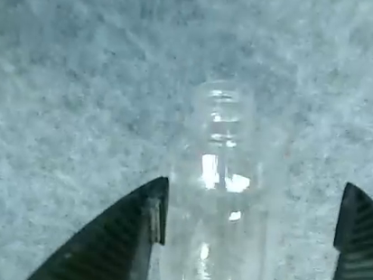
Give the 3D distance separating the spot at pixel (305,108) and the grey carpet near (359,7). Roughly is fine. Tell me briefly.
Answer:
I get 4 cm.
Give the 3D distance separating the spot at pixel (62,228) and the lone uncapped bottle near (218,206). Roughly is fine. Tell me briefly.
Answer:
I get 7 cm.
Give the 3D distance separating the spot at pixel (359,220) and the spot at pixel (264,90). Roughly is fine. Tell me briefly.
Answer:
I get 6 cm.
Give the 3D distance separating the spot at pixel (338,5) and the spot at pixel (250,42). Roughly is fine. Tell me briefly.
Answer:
I get 3 cm.
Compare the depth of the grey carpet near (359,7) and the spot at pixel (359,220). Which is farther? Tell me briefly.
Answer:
Looks like the grey carpet near (359,7).
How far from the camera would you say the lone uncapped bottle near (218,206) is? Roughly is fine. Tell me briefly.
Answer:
Depth: 16 cm.
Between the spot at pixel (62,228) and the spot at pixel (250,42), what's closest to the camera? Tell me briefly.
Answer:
The spot at pixel (250,42) is the nearer one.
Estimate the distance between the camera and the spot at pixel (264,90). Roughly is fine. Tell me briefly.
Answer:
14 cm, roughly.
